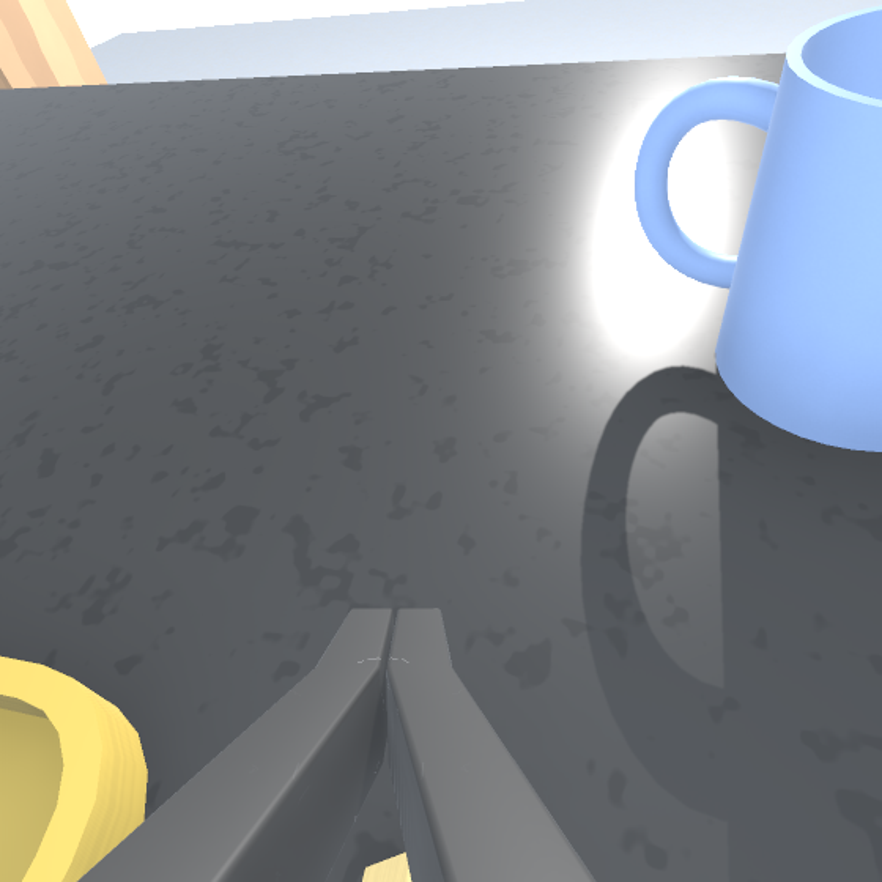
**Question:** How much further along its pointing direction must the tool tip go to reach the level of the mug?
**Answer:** 39 millimetres

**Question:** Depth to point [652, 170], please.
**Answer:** 182 millimetres

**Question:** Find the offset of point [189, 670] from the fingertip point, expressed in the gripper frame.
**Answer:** 54 millimetres left; 21 millimetres down; 33 millimetres forward

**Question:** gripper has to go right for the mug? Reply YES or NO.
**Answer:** YES

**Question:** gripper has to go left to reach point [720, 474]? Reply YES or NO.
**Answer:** NO

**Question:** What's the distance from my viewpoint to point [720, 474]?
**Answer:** 165 millimetres

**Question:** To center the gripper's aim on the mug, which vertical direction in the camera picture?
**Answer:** up

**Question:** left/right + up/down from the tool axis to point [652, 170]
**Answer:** 71 millimetres right; 110 millimetres up

